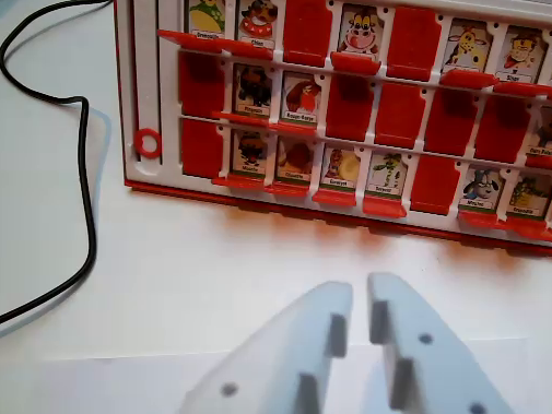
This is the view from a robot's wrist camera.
(1) How about the partly cut-off card at (x=521, y=56), does it exceed 40 mm across? Return a boolean.
Solution: false
(2) Tell me the distance between the camera and the partly cut-off card at (x=521, y=56).
Solution: about 221 mm
